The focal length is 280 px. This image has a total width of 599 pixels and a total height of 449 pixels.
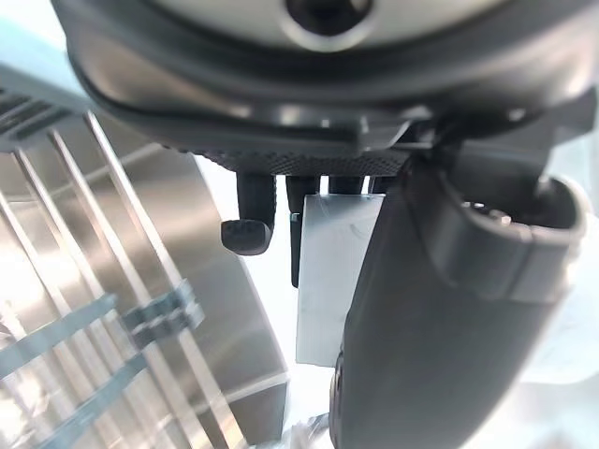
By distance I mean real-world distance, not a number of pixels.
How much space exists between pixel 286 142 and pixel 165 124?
0.070 ft

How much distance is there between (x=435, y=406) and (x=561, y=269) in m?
0.036

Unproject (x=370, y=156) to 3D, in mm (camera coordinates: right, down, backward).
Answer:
(12, -18, -61)

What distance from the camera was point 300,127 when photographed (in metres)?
0.049

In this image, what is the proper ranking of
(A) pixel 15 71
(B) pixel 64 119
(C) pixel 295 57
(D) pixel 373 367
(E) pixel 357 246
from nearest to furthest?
(C) pixel 295 57 → (D) pixel 373 367 → (E) pixel 357 246 → (A) pixel 15 71 → (B) pixel 64 119

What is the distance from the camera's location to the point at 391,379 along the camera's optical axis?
0.195 feet

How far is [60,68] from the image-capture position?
0.202 meters

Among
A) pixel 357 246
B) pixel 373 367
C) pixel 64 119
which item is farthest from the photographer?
pixel 64 119

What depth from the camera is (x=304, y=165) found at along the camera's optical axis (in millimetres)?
81

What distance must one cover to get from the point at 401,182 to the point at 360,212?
0.049 m

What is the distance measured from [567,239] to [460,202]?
1.6 cm

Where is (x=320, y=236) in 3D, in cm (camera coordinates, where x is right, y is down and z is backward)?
(0.3, -0.1, -10.5)

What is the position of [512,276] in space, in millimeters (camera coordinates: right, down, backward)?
(30, 6, -43)

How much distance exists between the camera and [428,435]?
0.062m

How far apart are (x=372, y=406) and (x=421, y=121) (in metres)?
0.061

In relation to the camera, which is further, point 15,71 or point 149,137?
point 15,71

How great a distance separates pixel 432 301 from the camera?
4.9 cm

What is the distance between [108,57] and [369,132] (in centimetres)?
4.1

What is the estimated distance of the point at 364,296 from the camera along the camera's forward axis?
6.2cm

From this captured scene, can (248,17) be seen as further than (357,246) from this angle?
No

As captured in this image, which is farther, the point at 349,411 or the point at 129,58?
the point at 349,411

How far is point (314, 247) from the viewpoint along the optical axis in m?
0.106

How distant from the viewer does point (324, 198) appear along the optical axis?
10.8cm
